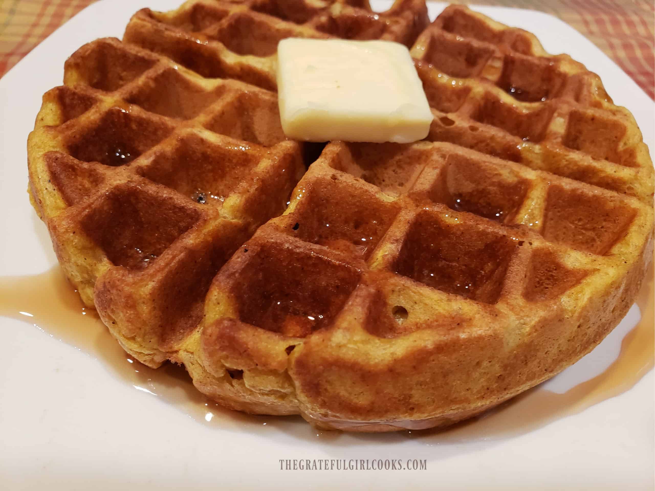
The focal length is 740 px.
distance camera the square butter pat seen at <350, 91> Somewhere near 7.4 inches.
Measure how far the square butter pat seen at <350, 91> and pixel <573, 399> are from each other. Somewhere around 3.7 inches.
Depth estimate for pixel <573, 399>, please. 6.9 inches, roughly.
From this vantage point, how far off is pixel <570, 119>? Somewhere near 8.0 inches.
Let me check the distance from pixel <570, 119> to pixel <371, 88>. About 2.3 inches, straight-line.
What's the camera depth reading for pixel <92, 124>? It's 7.7 inches away.
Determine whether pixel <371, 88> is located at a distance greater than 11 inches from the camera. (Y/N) N
